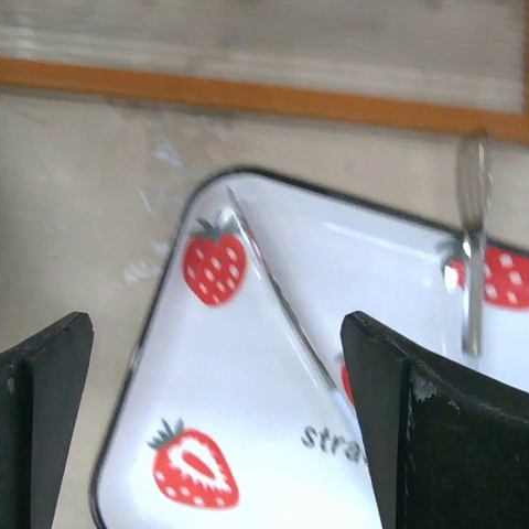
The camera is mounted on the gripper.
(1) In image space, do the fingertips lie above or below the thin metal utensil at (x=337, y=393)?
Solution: In the photo, the fingertips are above the thin metal utensil at (x=337, y=393).
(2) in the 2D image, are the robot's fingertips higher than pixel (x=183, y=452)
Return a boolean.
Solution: True.
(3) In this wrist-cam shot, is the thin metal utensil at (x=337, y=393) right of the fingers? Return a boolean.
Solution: True
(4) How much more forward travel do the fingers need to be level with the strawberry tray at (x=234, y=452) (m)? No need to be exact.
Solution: 0.02 m in the pointing direction.
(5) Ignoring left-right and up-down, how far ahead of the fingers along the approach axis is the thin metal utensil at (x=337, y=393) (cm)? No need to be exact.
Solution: About 5 cm along the axis.
